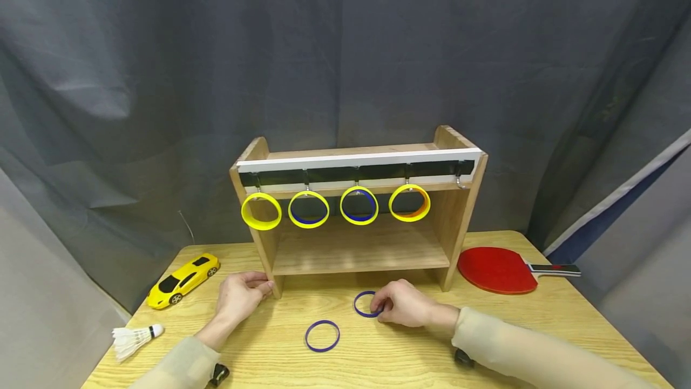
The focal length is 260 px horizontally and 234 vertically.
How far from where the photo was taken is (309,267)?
1.839 feet

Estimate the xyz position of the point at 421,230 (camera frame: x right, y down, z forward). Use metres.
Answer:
(0.203, 0.097, 0.629)

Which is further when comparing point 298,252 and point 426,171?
point 298,252

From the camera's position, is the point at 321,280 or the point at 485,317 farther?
the point at 321,280

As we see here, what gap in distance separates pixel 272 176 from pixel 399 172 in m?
0.199

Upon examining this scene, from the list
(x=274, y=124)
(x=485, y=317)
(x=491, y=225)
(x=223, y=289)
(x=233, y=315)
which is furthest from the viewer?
(x=491, y=225)

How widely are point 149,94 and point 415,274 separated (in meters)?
0.673

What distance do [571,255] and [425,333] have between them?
455mm

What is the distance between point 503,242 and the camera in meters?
0.712

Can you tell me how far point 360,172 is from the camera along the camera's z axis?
1.338ft

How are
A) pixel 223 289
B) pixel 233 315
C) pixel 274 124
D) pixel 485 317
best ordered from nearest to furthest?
pixel 485 317
pixel 233 315
pixel 223 289
pixel 274 124

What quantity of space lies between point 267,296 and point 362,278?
0.742 ft

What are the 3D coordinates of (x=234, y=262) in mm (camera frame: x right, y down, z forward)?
(-283, 212, 733)

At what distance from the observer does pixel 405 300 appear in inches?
18.74

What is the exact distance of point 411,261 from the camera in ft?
1.816

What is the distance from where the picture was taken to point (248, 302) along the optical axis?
489 millimetres

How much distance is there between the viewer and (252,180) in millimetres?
418

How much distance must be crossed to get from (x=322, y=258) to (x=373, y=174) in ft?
0.887

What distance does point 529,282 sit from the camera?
589 millimetres

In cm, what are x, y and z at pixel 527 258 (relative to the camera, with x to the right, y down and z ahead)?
(46.8, 17.6, 64.6)

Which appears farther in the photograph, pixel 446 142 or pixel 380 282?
pixel 380 282

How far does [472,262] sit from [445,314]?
0.882ft

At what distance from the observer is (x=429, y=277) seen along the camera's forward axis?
632 mm
